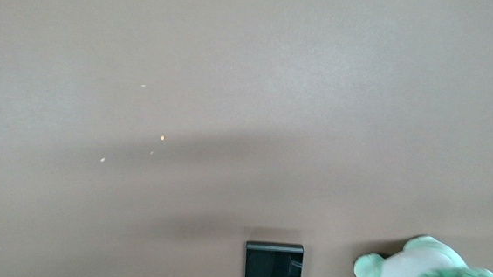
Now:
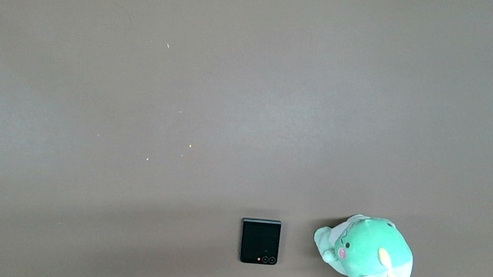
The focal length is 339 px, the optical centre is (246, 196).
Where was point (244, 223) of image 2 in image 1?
[249, 250]
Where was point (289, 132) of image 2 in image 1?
[314, 109]
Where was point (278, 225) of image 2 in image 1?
[299, 254]
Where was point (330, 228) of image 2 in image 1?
[380, 259]
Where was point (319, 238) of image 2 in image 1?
[363, 275]
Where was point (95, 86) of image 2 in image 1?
[12, 52]
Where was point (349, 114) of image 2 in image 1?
[417, 75]
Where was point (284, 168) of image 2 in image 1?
[307, 167]
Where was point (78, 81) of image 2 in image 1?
out of view
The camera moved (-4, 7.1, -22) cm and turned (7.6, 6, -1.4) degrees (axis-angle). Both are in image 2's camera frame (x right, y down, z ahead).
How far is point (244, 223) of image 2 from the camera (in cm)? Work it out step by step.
Match in image 1: (249, 250)
Lens distortion: small
With the camera's turn undone = (249, 250) rotated by (-7.6, -6, 1.4) degrees = (211, 297)
Disparity in y = 297 - 223 = 74 px
Pixels from centre = 297 - 196 = 101 px
Depth = (focal length * move down - pixels from centre * move ahead) / disparity = (339 * 7.1 - 101 * (-22)) / 74 = (2406.9 - (-2222)) / 74 = 4628.9 / 74 = 62.6 cm
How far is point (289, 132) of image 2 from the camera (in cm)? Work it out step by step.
Match in image 1: (314, 109)
Lens distortion: small
With the camera's turn undone = (314, 109) rotated by (-7.6, -6, 1.4) degrees = (278, 158)
Disparity in y = 158 - 132 = 26 px
Pixels from centre = 158 - 196 = -38 px
Depth = (focal length * move down - pixels from centre * move ahead) / disparity = (339 * 7.1 - (-38) * (-22)) / 26 = (2406.9 - 836) / 26 = 1570.9 / 26 = 60.4 cm
